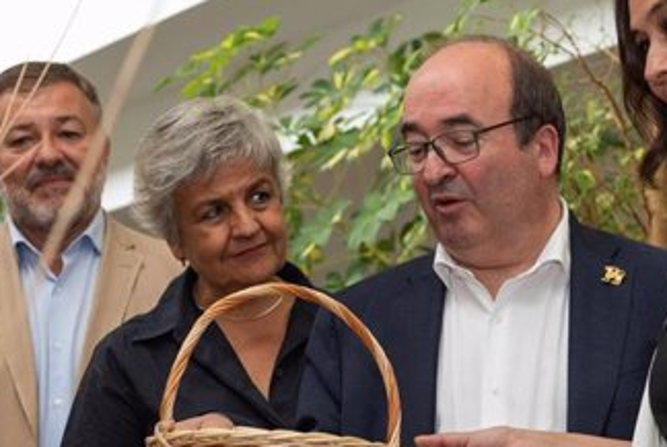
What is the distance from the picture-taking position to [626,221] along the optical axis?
4.54m

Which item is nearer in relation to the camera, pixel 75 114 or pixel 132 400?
pixel 132 400

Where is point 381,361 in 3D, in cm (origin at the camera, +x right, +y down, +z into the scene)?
(6, 18, 247)

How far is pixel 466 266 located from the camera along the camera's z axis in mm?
2725

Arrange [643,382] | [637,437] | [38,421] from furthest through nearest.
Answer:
[38,421]
[643,382]
[637,437]

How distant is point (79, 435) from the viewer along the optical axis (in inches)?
114

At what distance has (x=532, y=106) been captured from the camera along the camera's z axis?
277 centimetres

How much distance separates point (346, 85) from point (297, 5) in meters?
1.64

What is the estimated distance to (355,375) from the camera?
2685 millimetres

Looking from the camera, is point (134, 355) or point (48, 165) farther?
point (48, 165)

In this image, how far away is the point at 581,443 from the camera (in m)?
2.31

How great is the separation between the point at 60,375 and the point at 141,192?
1.66 ft

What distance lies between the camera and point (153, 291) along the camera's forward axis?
3454 mm

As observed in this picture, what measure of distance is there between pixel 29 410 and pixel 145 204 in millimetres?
484

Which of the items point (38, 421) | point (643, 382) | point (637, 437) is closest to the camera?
point (637, 437)

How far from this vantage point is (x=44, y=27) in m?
7.43

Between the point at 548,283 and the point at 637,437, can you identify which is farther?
the point at 548,283

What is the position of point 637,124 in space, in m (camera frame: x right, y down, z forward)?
(0.37, -0.12, 2.32)

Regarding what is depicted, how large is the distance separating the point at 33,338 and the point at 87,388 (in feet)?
1.53

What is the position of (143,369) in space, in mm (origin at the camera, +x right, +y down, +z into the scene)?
(-290, 222, 2918)

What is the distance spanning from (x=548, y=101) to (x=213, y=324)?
0.63 meters

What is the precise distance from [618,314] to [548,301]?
0.12m

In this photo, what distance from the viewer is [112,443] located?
2.88 metres
